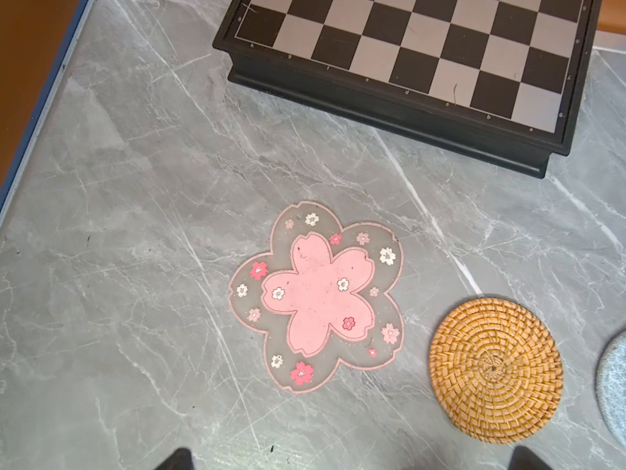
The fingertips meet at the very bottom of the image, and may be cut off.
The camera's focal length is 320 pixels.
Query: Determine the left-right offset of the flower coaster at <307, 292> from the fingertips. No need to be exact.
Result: left: 4 cm
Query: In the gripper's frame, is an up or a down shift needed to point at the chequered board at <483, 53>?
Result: up
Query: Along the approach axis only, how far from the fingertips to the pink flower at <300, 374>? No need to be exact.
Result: about 14 cm
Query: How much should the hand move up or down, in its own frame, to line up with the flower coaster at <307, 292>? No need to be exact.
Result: down: 5 cm
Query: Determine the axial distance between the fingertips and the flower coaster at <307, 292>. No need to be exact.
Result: about 18 cm
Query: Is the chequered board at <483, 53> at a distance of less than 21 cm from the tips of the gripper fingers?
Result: no
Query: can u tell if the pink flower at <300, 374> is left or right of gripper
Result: left
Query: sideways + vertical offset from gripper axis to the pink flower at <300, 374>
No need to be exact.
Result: left: 4 cm and down: 10 cm
